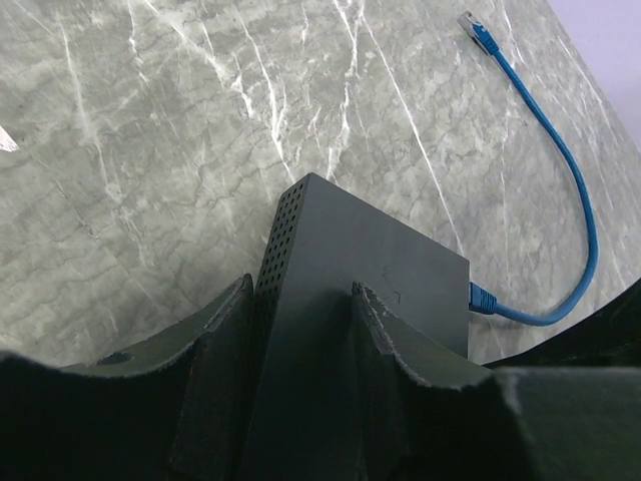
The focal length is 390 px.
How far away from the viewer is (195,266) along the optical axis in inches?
5.84

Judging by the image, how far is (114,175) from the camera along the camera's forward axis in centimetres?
14.1

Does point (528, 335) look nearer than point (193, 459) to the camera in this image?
No

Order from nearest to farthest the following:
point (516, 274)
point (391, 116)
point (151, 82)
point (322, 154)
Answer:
1. point (151, 82)
2. point (322, 154)
3. point (391, 116)
4. point (516, 274)

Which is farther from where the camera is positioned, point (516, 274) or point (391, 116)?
point (516, 274)

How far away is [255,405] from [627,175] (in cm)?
53.2

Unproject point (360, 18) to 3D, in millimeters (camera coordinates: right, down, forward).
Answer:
(27, -147, 254)

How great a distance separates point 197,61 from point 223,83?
0.56 inches

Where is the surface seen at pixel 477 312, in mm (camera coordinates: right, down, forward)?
(86, 37, 212)

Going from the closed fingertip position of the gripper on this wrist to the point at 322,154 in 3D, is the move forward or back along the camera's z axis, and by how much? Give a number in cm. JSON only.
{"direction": "forward", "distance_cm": 5.1}

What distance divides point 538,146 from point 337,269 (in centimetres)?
28.9

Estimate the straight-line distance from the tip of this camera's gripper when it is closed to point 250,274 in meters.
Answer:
0.025

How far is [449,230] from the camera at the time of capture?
24.0 cm

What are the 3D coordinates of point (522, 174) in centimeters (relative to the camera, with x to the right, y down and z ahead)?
(16.4, -5.5, 31.5)

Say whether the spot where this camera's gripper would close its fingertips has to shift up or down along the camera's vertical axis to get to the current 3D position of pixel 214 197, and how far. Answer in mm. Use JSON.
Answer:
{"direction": "up", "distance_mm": 36}

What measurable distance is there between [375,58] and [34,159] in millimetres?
200

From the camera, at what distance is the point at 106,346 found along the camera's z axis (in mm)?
125

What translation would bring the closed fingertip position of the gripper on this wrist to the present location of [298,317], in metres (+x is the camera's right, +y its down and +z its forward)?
(-0.001, 0.008, -0.013)

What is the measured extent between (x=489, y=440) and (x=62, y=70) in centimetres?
17.3

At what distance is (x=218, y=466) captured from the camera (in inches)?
3.65

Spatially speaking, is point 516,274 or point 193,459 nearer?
point 193,459

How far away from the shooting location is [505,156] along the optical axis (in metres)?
0.307

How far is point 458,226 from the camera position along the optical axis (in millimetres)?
246

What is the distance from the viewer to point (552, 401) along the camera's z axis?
0.032 metres

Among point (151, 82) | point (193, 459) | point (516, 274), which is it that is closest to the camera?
point (193, 459)

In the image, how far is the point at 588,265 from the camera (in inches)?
13.04

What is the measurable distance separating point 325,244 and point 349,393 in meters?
0.055
